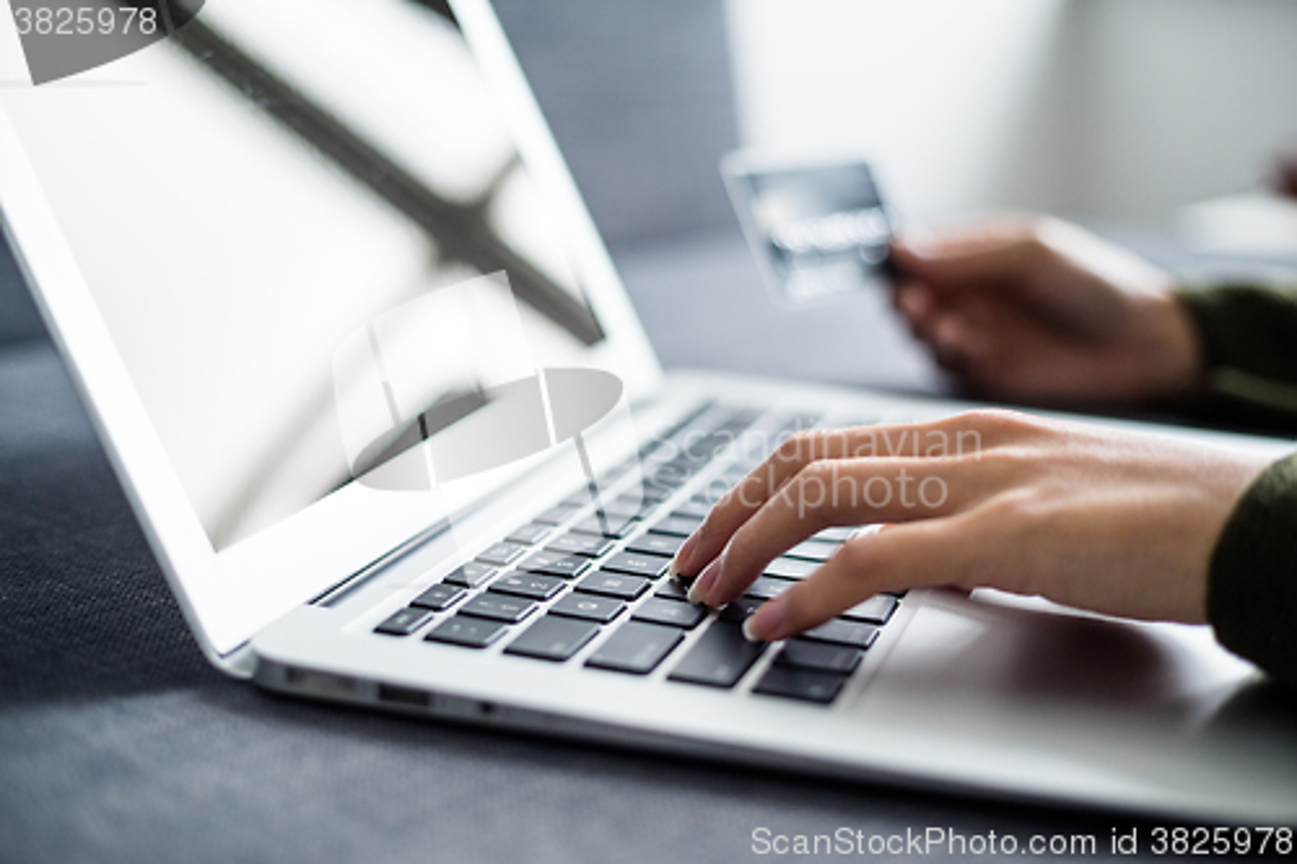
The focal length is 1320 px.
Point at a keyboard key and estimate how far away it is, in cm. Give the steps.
Position in the image: (636, 647)
Edges: (587, 662), (683, 634)
Size in the image = sqrt((683 - 587)^2 + (662 - 634)^2) = 100 px
Physical size ≈ 1.9 cm
Depth = focal length * physical size / size in the image = 1320 * 1.9 / 100 = 25.1 cm
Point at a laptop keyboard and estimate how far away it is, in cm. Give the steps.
Position in the image: (631, 587)
Edges: (377, 629), (896, 598)
Size in the image = sqrt((896 - 377)^2 + (629 - 598)^2) = 520 px
Physical size ≈ 10.6 cm
Depth = focal length * physical size / size in the image = 1320 * 10.6 / 520 = 26.9 cm
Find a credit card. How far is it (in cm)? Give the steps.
Position in the image: (813, 227)
Edges: (722, 162), (888, 281)
Size in the image = sqrt((888 - 722)^2 + (281 - 162)^2) = 204 px
Physical size ≈ 8.4 cm
Depth = focal length * physical size / size in the image = 1320 * 8.4 / 204 = 54.4 cm
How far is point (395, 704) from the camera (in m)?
0.24
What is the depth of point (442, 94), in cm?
37.6
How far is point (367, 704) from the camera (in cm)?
24.5
